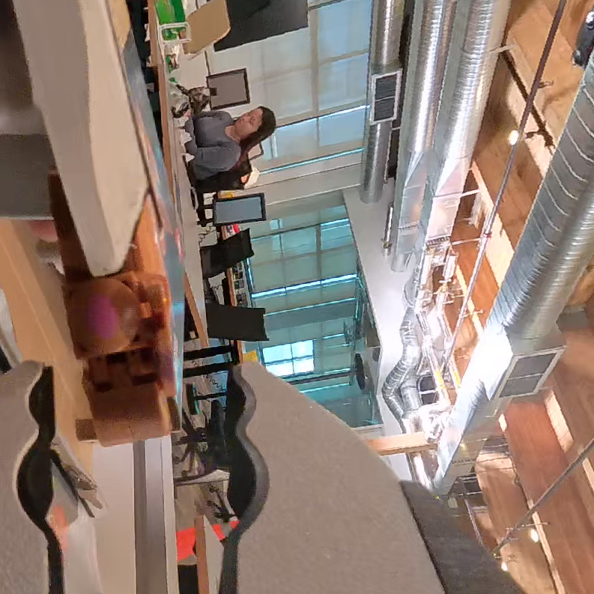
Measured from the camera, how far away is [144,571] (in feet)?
1.737

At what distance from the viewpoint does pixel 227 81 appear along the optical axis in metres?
4.726

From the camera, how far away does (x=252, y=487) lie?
9.1cm

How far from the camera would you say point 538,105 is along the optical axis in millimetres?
5415
